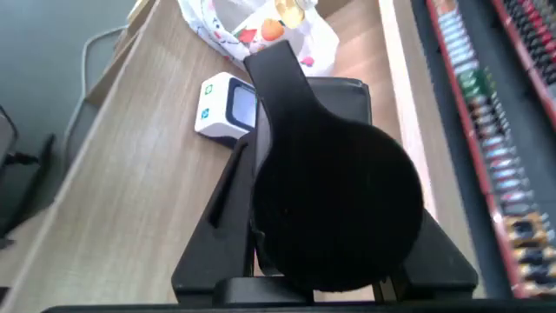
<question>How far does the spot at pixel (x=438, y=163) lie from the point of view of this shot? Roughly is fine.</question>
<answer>37 centimeters from the camera.</answer>
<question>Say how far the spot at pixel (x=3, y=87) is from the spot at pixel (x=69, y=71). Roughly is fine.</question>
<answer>Estimated: 19 centimeters.</answer>
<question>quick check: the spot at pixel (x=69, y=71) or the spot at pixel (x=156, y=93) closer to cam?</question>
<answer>Closer: the spot at pixel (x=156, y=93)</answer>
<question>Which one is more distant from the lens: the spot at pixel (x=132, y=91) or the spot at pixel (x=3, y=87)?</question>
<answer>The spot at pixel (x=3, y=87) is more distant.</answer>
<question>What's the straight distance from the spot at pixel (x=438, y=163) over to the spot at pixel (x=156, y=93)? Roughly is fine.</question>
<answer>Around 39 centimeters.</answer>
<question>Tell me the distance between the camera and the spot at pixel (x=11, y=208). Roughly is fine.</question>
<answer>The camera is 77 centimeters from the spot at pixel (x=11, y=208).</answer>
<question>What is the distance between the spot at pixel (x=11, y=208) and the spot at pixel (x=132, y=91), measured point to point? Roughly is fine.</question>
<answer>I get 71 centimeters.</answer>
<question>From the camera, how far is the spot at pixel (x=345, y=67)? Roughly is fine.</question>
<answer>It's 82 centimeters away.</answer>
